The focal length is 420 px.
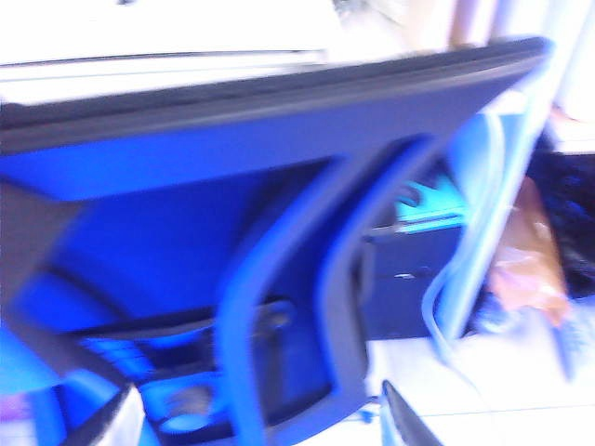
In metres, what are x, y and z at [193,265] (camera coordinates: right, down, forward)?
(-0.102, 0.041, 0.397)

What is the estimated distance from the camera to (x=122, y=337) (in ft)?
1.451

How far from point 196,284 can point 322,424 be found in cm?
30.8

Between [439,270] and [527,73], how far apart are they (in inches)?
30.72

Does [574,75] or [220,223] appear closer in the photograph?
[220,223]

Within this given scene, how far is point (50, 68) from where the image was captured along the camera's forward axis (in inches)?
29.50

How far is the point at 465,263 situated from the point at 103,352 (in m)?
0.713

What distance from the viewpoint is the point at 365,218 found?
0.345 m

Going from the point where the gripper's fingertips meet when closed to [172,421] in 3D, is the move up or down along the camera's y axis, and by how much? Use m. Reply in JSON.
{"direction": "down", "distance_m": 0.174}

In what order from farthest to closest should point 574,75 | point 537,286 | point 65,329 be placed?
point 537,286 → point 574,75 → point 65,329

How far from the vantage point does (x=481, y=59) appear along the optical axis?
9.07 inches

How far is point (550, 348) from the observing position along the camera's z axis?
1125mm

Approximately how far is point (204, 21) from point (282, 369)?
0.647 meters

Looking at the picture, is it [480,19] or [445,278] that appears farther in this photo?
[445,278]

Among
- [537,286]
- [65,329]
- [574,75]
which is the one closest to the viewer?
[65,329]

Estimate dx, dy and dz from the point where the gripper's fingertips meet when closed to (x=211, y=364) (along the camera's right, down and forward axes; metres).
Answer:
(-0.092, 0.120, 0.371)

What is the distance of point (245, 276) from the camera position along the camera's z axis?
0.997 ft

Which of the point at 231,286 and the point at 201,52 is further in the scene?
the point at 201,52

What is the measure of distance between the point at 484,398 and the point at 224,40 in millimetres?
998

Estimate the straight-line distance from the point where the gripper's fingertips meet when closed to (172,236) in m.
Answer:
0.288

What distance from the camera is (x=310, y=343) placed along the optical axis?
554 millimetres

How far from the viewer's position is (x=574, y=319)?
108.0 centimetres

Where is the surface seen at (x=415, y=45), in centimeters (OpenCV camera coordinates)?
(21.2, -33.1, 80.1)

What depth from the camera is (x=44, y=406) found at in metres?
0.525

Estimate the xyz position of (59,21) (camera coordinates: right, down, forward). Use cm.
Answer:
(-49.1, -40.4, 85.6)

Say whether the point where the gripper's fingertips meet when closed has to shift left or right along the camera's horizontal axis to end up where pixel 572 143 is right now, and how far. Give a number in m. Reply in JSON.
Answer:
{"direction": "right", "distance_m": 0.408}

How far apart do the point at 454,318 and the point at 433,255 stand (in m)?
0.191
